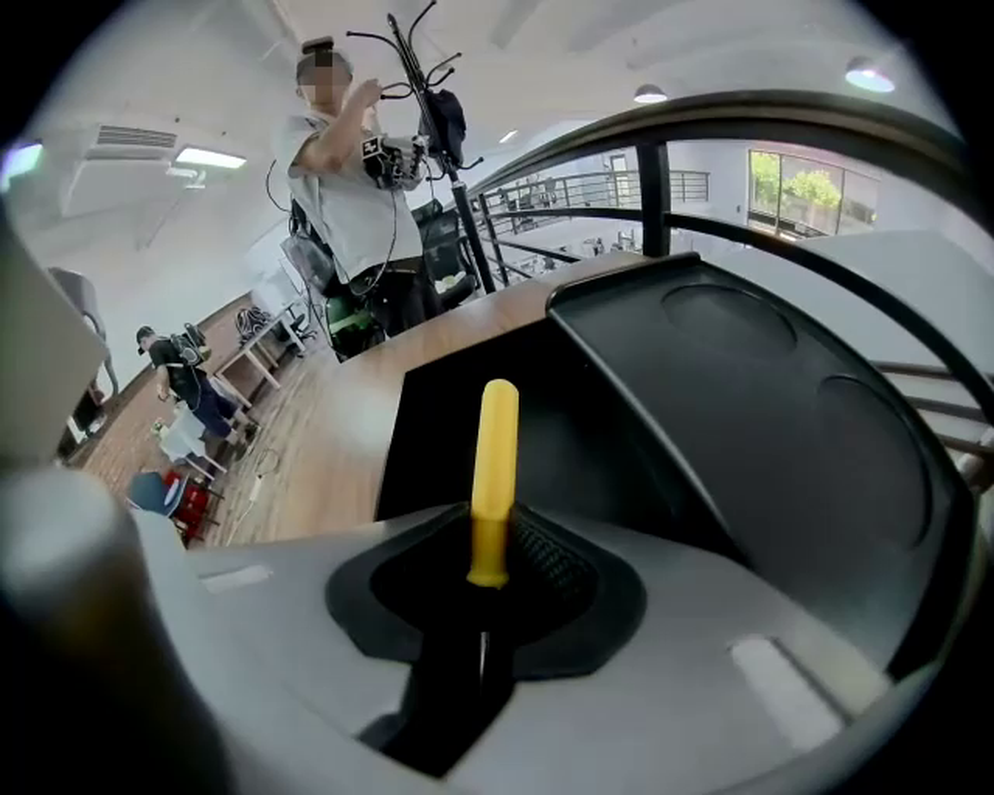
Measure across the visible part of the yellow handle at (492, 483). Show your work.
Real size ≈ 1.9 cm
Opposite edges: (472, 482), (514, 485)
Apparent size = √((514 − 472)² + (485 − 482)²) = 42 px
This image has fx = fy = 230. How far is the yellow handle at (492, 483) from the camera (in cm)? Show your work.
Depth = focal length × real size ÷ apparent size = 230 × 1.9 ÷ 42 = 10.4 cm
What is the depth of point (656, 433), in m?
0.074
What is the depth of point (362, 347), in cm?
76.9
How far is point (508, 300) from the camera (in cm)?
35.1
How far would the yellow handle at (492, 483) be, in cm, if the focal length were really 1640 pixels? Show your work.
Depth = focal length × real size ÷ apparent size = 1640 × 1.9 ÷ 42 = 74.2 cm
